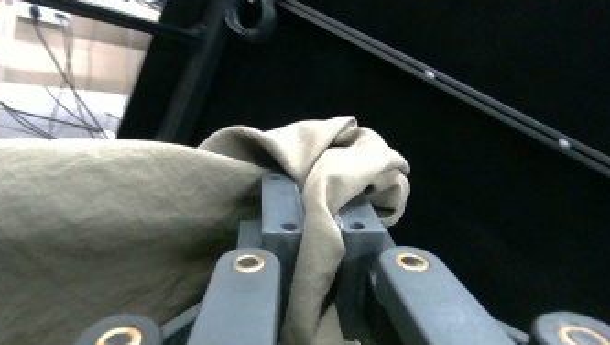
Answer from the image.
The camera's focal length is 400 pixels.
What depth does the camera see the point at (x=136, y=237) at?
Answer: 12 cm.
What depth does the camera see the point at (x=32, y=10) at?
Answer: 130 cm.
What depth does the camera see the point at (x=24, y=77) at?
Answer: 142 cm.
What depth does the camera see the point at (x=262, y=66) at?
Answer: 139 cm.
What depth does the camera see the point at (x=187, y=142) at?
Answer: 158 cm.
